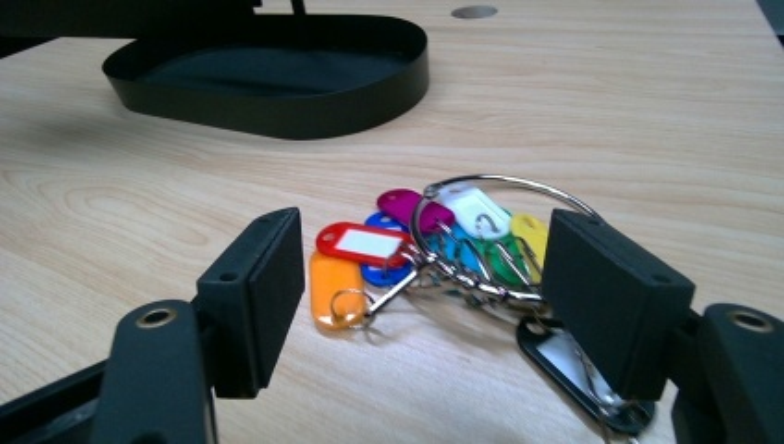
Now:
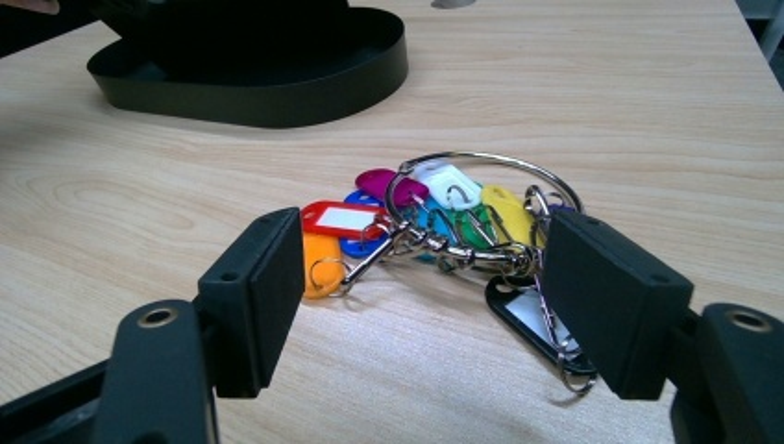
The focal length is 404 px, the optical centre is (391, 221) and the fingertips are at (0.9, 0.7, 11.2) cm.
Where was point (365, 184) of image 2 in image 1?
[387, 205]
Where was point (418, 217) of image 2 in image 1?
[445, 246]
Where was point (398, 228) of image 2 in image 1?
[426, 260]
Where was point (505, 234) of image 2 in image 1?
[538, 270]
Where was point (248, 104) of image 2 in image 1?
[266, 114]
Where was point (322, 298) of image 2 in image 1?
[342, 330]
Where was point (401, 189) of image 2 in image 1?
[427, 215]
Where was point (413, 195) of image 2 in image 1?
[438, 221]
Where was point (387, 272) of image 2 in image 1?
[411, 304]
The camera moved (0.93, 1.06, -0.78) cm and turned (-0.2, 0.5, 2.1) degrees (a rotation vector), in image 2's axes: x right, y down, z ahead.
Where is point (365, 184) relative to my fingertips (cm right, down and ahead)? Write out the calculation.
Same point in image 1: (387, 205)
Lens distortion: small
Corrected for the turn = (387, 205) rotated by (0.2, -0.5, -2.1) degrees = (383, 204)
Parallax in y = 204 − 184 = 20 px
Pixels from centre = 204 − 221 = -17 px
Depth = (focal length × move down − pixels from centre × move ahead) / parallax = (404 × 1.06 − (-17) × (-0.78)) / 20 = (428.24 − 13.26) / 20 = 414.98 / 20 = 20.7 cm
Right of the camera = (x − centre x) × depth / focal length = (365 − 391) × 20.7 / 404 = -1.3 cm
Down from the camera = (y − centre y) × depth / focal length = (184 − 221) × 20.7 / 404 = -1.9 cm
Offset = (right, down, depth) − fingertips = (-1.3, -1.9, 20.7) − (0.9, 0.7, 11.2) = (-2.2, -2.6, 9.5) cm
Between the fingers? no
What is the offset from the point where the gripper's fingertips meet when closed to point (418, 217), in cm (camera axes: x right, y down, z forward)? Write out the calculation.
Same point in image 1: (445, 246)
Lens distortion: small
Corrected for the turn = (445, 246) rotated by (0.2, -0.5, -2.1) degrees = (442, 243)
Parallax in y = 243 − 217 = 26 px
Pixels from centre = 243 − 221 = 22 px
Depth = (focal length × move down − pixels from centre × move ahead) / parallax = (404 × 1.06 − 22 × (-0.78)) / 26 = (428.24 − (-17.16)) / 26 = 445.4 / 26 = 17.1 cm
Right of the camera = (x − centre x) × depth / focal length = (418 − 391) × 17.1 / 404 = 1.1 cm
Down from the camera = (y − centre y) × depth / focal length = (217 − 221) × 17.1 / 404 = -0.2 cm
Offset = (right, down, depth) − fingertips = (1.1, -0.2, 17.1) − (0.9, 0.7, 11.2) = (0.2, -0.9, 5.9) cm
Between the fingers? no
